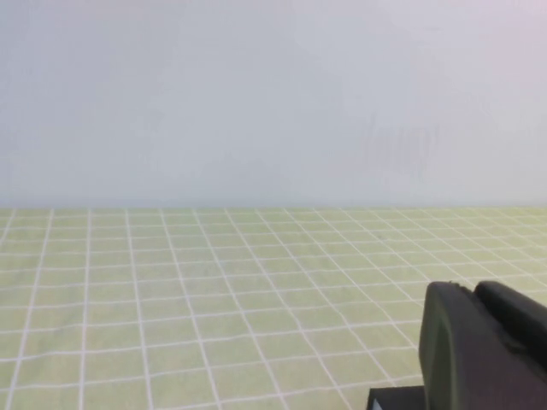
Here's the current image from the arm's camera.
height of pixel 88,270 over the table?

Approx. 0.000 metres.

